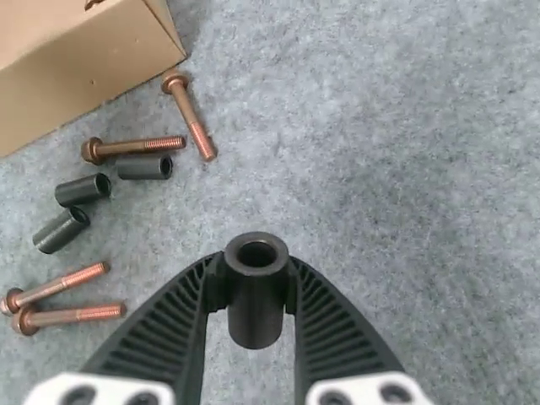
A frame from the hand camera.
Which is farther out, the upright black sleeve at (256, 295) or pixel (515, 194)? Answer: pixel (515, 194)
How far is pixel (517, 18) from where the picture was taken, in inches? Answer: 9.4 in
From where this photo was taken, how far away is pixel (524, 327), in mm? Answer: 193 mm
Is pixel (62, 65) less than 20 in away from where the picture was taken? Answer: yes
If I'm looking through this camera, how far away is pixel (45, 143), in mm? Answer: 305 mm
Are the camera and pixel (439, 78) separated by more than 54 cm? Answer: no
